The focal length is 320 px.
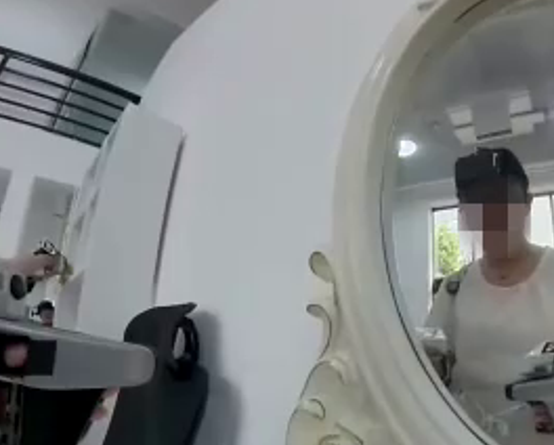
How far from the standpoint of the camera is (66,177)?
2.875 metres

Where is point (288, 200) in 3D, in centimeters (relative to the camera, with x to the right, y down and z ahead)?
(2.1, -4.3, 62.1)

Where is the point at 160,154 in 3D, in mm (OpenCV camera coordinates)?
(-455, -276, 1273)

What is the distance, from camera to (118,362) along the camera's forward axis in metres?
0.155

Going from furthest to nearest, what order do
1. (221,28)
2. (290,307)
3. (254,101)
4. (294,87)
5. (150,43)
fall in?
(150,43) → (221,28) → (254,101) → (294,87) → (290,307)

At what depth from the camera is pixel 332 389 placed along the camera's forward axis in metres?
0.303

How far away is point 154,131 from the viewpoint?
4.191 feet

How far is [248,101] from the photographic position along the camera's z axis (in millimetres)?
926

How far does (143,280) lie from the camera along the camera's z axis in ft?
3.619

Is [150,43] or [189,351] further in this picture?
[150,43]

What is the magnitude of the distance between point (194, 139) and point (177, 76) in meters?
1.126

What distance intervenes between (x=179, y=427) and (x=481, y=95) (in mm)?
702

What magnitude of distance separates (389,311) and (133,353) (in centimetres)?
22.8

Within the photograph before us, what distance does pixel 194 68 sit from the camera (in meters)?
1.751

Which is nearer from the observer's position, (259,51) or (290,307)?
(290,307)

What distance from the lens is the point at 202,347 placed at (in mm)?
730

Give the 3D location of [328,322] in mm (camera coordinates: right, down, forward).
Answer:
(56, 109, 336)

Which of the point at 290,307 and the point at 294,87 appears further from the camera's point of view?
the point at 294,87

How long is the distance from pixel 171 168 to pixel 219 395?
36.79 inches

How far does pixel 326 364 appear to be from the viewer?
0.314 metres

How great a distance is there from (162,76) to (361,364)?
2.937 meters

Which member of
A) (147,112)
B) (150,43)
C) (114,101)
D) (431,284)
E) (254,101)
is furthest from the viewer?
(150,43)

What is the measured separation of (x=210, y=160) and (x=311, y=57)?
1.510 feet
